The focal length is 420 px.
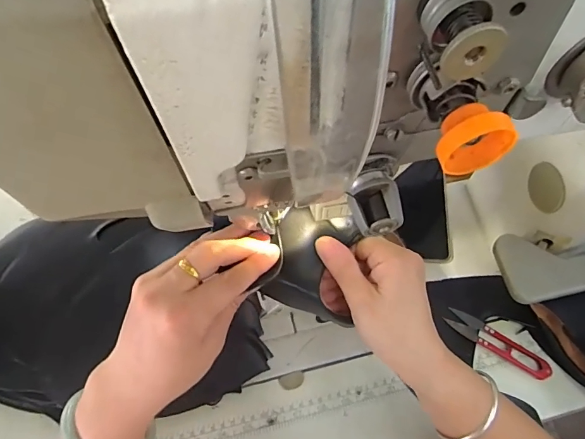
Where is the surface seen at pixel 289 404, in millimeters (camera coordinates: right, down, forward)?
(-1, 190, 419)

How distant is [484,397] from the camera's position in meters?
0.285

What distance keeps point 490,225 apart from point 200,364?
0.357 metres

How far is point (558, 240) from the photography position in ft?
1.302

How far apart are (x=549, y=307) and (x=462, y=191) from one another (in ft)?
0.564

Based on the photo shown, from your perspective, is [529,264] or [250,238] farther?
[529,264]

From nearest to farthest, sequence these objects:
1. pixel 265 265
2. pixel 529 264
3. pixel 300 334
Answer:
pixel 265 265 → pixel 529 264 → pixel 300 334

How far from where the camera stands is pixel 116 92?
128 millimetres

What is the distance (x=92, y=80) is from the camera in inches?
4.86

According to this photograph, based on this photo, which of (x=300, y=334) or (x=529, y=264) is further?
(x=300, y=334)

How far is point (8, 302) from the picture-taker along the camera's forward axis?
17.70 inches

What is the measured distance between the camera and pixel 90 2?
0.338 ft

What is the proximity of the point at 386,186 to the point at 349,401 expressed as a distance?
31.5 centimetres

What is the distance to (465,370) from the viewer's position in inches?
11.29

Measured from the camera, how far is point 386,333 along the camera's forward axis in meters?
0.276

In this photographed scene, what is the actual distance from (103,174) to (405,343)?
0.688 ft

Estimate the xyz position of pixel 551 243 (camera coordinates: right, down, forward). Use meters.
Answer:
(0.266, 0.025, 0.408)

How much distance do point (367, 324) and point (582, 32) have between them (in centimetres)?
20.2

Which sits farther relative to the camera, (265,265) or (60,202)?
(265,265)

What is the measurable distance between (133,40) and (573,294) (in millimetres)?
447

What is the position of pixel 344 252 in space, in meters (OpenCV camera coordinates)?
(0.038, 0.024, 0.294)

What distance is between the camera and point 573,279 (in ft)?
1.260

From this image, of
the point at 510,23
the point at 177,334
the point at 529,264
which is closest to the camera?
the point at 510,23
